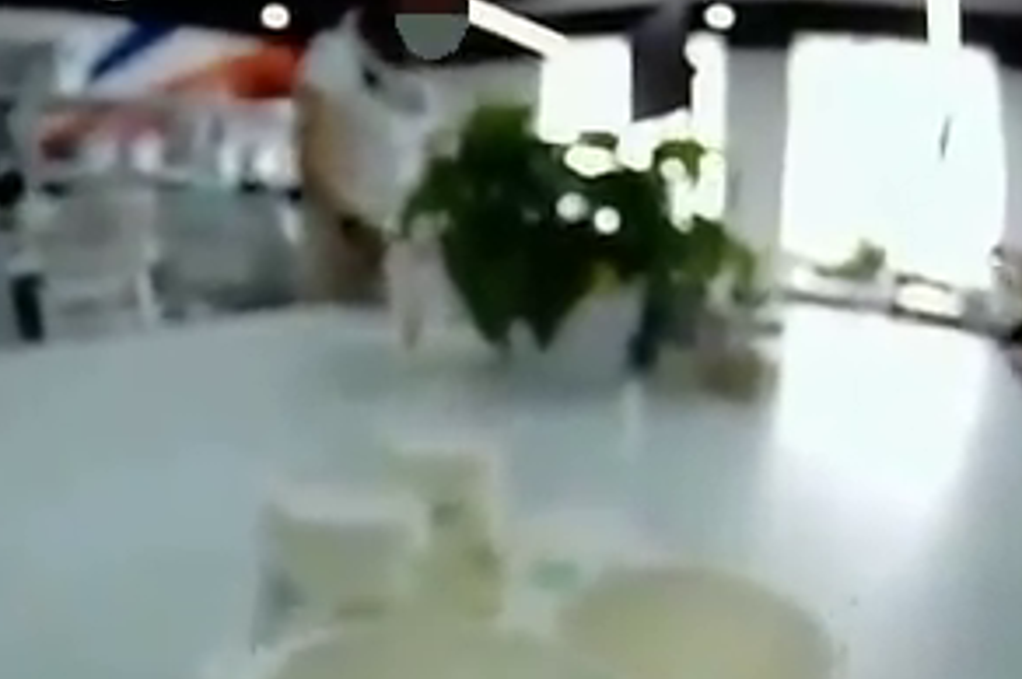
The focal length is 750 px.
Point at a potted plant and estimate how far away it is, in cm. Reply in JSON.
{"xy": [568, 246], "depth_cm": 71.6}
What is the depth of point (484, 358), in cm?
92.2
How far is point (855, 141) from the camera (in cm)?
446.9
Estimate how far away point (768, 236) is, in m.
5.017
